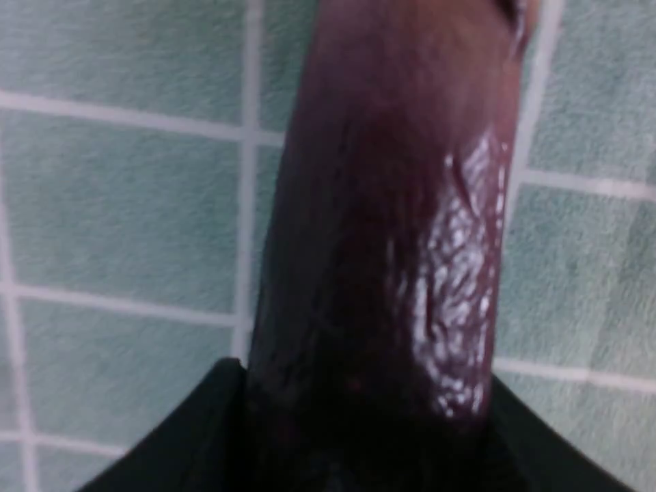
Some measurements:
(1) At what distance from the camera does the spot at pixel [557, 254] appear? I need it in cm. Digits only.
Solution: 11.5
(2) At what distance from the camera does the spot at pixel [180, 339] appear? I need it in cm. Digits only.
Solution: 13.0
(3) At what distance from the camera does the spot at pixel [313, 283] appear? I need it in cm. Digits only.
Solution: 7.9
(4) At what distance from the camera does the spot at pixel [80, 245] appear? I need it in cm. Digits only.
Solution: 12.4
